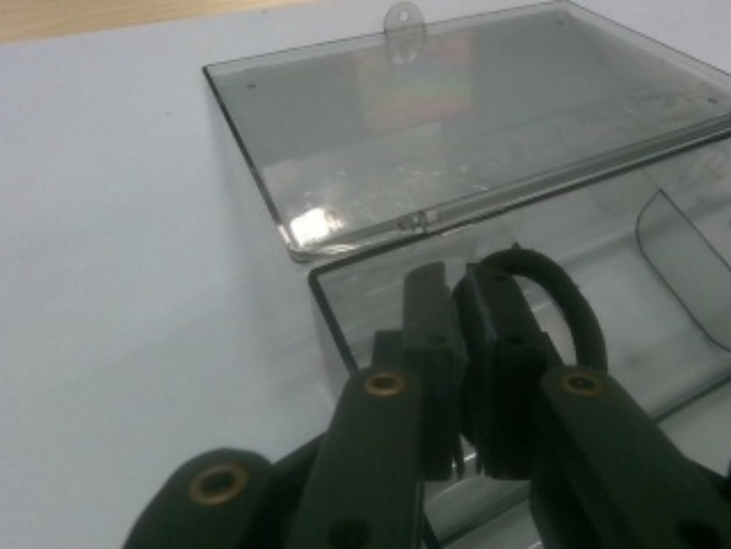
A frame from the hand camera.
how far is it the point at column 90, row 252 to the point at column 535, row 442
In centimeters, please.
Measured point to point, the point at column 90, row 252 and the point at column 535, row 442 are 14.6 cm apart.
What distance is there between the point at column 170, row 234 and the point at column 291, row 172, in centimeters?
In the real scene, the point at column 170, row 234 and the point at column 291, row 172 are separated by 4.6 cm, point to point.
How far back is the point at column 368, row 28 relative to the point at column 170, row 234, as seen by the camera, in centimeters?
From the camera, the point at column 368, row 28 is more distant than the point at column 170, row 234 by 6.0 cm.
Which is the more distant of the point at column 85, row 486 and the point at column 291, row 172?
For the point at column 85, row 486 versus the point at column 291, row 172, the deeper object is the point at column 291, row 172.
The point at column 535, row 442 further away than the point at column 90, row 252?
no
